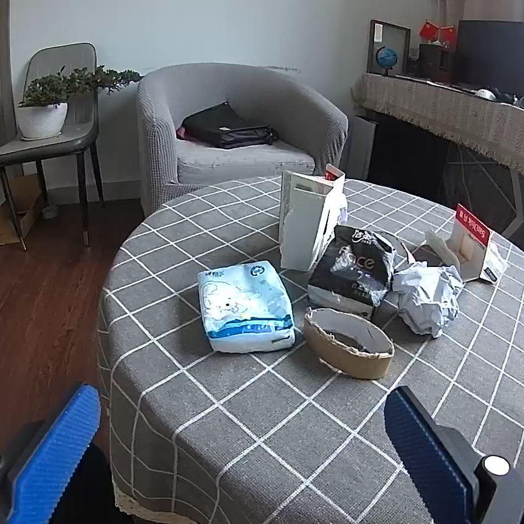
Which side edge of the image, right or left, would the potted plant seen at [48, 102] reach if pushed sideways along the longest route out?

Right.

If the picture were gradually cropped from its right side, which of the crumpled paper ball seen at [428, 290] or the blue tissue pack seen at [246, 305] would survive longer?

The blue tissue pack.

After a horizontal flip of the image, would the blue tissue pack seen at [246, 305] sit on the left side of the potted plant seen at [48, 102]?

Yes.

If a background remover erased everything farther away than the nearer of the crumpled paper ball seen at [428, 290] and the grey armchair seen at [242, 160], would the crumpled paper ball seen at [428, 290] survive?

Yes.

